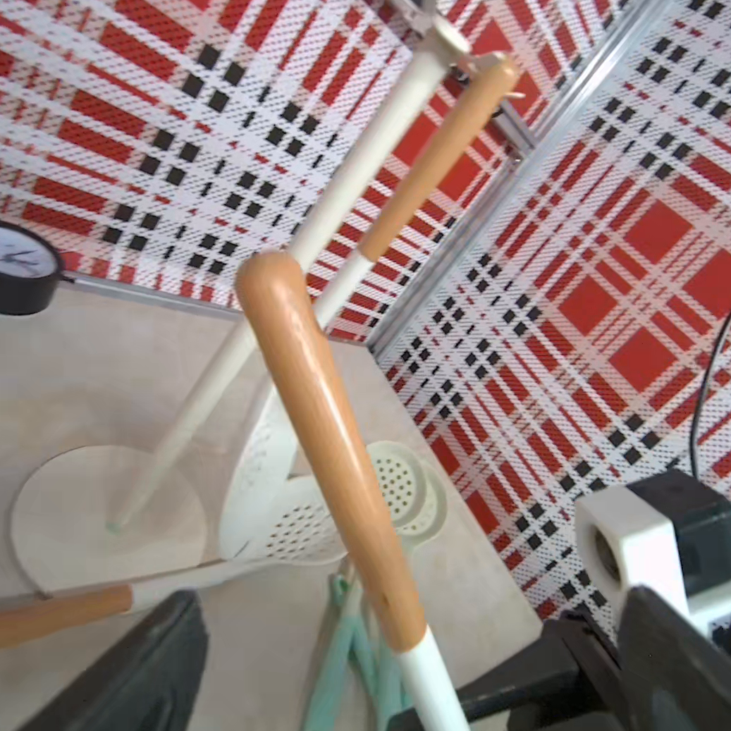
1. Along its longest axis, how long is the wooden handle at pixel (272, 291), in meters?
It comes to about 0.122 m.
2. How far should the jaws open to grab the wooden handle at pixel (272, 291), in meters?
Somewhere near 0.016 m.
